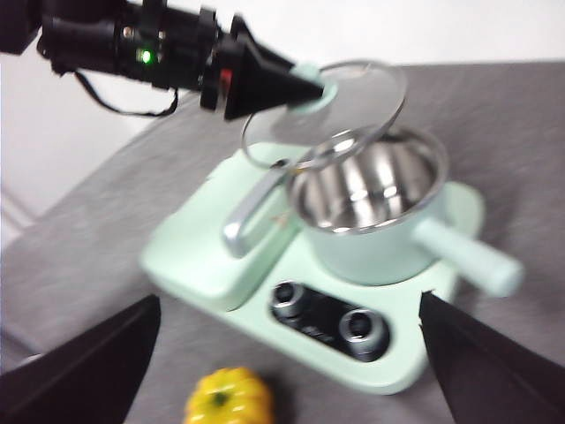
fingers to the yellow pumpkin forward along the approach axis: 18 centimetres
offset from gripper axis to the yellow pumpkin: 5 centimetres left and 22 centimetres down
